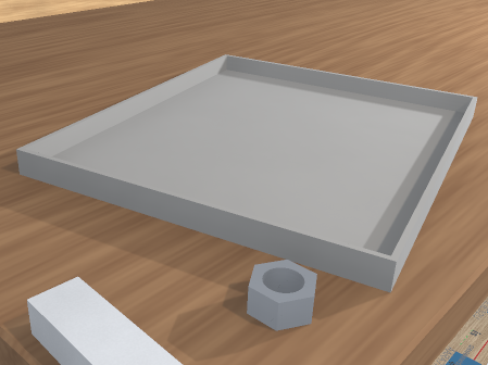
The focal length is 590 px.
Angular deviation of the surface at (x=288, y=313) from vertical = 0°
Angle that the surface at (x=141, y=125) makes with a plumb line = 90°
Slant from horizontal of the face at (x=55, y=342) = 90°
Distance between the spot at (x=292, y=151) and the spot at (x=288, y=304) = 6 inches
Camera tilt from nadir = 63°
